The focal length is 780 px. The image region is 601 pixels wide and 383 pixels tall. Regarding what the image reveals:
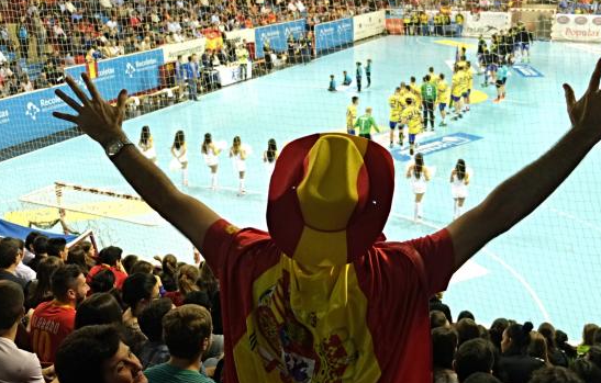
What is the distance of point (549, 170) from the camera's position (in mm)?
1696

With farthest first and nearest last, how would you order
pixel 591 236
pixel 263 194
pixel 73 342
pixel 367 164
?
pixel 263 194
pixel 591 236
pixel 73 342
pixel 367 164

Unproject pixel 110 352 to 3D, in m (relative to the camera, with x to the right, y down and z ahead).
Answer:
(-0.60, 0.51, 2.47)

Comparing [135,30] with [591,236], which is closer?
[591,236]

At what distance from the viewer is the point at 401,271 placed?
1.66 meters

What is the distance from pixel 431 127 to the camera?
678 inches

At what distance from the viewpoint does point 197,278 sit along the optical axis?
616cm

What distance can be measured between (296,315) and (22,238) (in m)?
8.14

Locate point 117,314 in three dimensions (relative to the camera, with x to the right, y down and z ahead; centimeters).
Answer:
(-91, 61, 392)

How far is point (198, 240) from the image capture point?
191 cm

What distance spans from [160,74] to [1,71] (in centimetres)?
390

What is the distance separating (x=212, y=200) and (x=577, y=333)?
6.78m

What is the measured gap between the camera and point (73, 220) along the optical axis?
39.2ft

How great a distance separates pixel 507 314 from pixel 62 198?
7.15 m

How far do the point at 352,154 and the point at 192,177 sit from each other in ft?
43.5

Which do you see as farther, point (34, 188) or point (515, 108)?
point (515, 108)

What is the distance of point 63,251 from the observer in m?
7.13

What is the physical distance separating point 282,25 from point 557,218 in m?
14.4

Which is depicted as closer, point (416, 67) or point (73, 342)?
point (73, 342)

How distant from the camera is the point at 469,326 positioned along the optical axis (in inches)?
199

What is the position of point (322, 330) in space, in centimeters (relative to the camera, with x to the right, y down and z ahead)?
(5, 29, 162)

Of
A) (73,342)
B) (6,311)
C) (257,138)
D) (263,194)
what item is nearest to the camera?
(73,342)

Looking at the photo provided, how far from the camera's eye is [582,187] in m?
12.9
